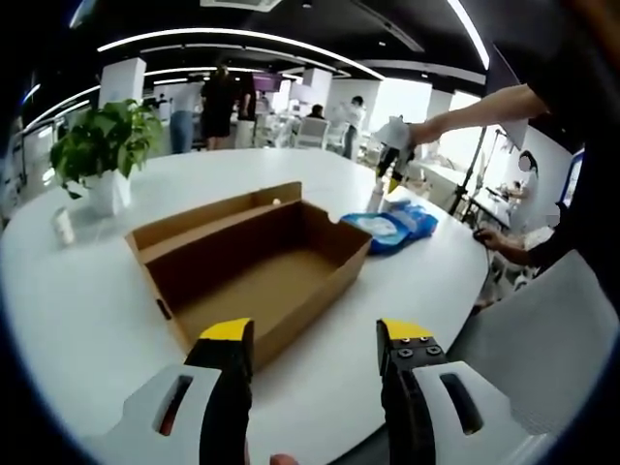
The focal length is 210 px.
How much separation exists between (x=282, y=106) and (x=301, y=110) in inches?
18.15

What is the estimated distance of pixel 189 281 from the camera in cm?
24.1

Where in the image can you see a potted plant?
[102,145]

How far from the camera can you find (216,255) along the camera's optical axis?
0.268 meters

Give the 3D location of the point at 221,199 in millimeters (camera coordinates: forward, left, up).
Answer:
(505, 257, 86)

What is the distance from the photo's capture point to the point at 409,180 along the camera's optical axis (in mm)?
3533

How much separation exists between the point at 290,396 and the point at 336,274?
0.514 feet

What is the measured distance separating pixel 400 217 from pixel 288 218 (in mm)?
317

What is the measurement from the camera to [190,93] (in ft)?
5.669

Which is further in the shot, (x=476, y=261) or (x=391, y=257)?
(x=476, y=261)

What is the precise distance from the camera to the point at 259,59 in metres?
4.539

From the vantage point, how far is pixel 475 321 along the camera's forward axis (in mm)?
295

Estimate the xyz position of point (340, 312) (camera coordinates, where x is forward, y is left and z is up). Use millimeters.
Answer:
(288, -35, -121)

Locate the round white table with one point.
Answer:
(77, 291)

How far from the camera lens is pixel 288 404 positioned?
0.531 ft

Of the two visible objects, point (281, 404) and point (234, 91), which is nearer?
point (281, 404)

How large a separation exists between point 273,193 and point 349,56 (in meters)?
5.860

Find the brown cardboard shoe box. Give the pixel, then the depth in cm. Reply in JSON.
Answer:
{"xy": [254, 266], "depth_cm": 32.6}

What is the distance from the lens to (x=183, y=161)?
2.415 ft
